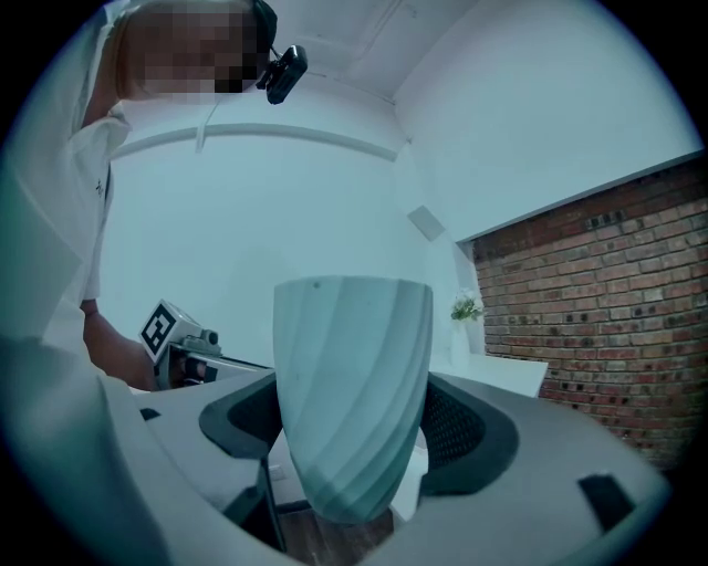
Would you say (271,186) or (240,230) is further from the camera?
(271,186)

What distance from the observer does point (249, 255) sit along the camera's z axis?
2.005 feet

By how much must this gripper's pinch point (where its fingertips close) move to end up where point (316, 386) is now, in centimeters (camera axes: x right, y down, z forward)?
(-0.9, -0.9, -4.2)

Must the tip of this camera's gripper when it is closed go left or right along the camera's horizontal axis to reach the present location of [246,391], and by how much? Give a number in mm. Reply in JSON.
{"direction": "left", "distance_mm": 44}

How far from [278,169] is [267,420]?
0.96 meters

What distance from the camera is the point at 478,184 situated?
0.69m

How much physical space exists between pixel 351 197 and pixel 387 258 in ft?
1.27

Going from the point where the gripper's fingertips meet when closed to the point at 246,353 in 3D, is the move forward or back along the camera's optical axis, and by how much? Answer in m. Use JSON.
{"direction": "forward", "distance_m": 0.447}

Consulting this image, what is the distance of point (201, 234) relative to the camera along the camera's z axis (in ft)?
1.75

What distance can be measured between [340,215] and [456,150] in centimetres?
82.8

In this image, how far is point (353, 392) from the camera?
6.3cm

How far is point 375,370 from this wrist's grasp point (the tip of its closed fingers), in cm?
4.9

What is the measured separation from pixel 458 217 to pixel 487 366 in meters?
0.80

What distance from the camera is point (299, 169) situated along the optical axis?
29.26 inches

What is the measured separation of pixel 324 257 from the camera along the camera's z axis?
2.432 feet

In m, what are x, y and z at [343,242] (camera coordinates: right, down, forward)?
(-0.052, -0.202, 0.788)

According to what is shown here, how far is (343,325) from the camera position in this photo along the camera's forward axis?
62 mm

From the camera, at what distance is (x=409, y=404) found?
0.07 m

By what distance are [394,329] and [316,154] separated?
3.550ft

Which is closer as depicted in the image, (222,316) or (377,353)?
(377,353)

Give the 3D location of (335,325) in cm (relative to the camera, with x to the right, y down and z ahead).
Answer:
(-0.7, 1.6, 6.3)

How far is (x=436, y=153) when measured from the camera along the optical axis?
2.876 feet

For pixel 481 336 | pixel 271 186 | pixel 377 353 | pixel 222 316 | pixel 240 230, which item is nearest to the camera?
pixel 377 353

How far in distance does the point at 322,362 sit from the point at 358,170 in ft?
3.60

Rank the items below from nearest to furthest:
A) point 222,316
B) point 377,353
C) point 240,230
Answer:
1. point 377,353
2. point 222,316
3. point 240,230

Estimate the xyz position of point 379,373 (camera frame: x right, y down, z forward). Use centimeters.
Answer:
(1.1, 3.7, 6.4)

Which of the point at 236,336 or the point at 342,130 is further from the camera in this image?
the point at 342,130
